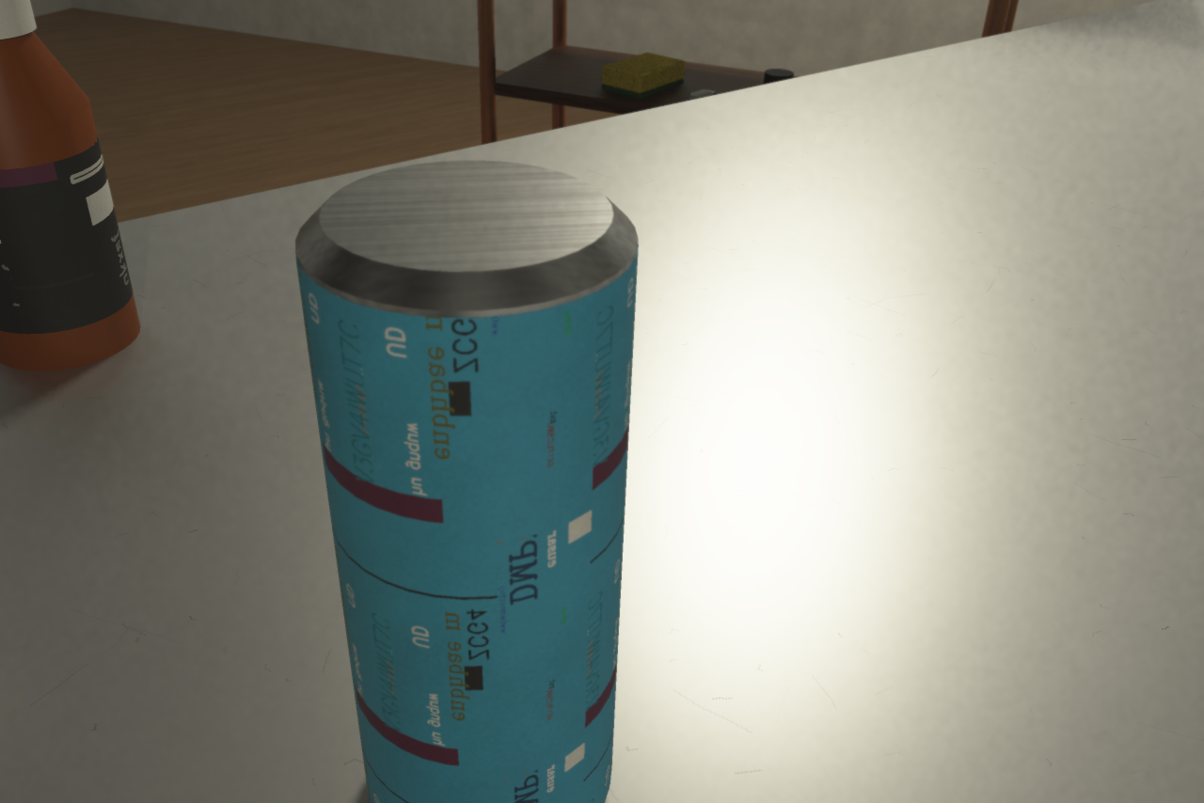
1. How far off is pixel 685,77 from the can seen at 476,470 in inches?
Approximately 52.8in.
2. So how far away from us is the can seen at 476,470 in this picture in inches?
Approximately 6.3in.
3. Pixel 685,77 farther than pixel 562,613 by in inches?
Approximately 48.7in.
4. Compare pixel 805,197 with pixel 46,220: which one is closer to the camera?
Pixel 46,220.
5. Which object has the greater depth, pixel 505,467 or pixel 478,119?
Pixel 478,119.
6. What depth does the camera see pixel 81,302 at in inches?
Approximately 14.6in.
7. Distance between pixel 81,302 and pixel 562,613 please
Answer in inches.
Approximately 10.5in.
